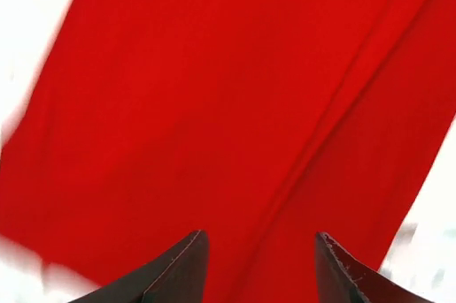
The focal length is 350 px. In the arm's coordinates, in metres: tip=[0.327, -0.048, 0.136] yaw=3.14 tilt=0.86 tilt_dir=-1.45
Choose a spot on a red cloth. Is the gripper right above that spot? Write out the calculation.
Red cloth: at (262, 108)
Where the gripper would land: (288, 214)
Error right in the picture ≈ -0.021 m
Error up in the picture ≈ 0.086 m
Picture right, in the arm's axes = (cos(yaw), sin(yaw)) = (cos(3.14), sin(3.14)) = (-1.000, 0.002)
Picture up, in the arm's axes = (-sin(yaw), cos(yaw)) = (-0.002, -1.000)
Move = error right × picture right + error up × picture up = -0.021 × (-1.000, 0.002) + 0.086 × (-0.002, -1.000) = (0.021, -0.086) m
New position = tip + move = (0.327, -0.048) + (0.021, -0.086) = (0.348, -0.134) m
Length of the move = √(0.021² + (-0.086)²) = 0.089 m
Lined up (within 0.02 m)? 0.089 ≥ 0.02, so no
